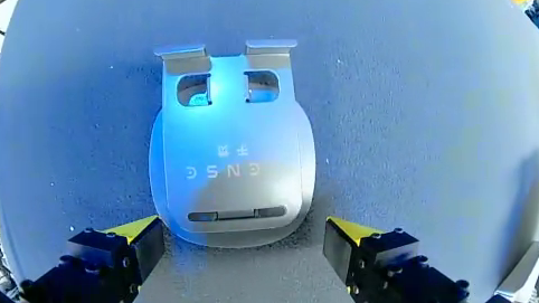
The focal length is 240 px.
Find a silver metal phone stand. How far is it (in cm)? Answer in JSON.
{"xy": [233, 154], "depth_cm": 9.8}
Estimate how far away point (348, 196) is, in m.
0.118
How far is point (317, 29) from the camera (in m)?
0.124
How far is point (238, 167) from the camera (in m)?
0.098
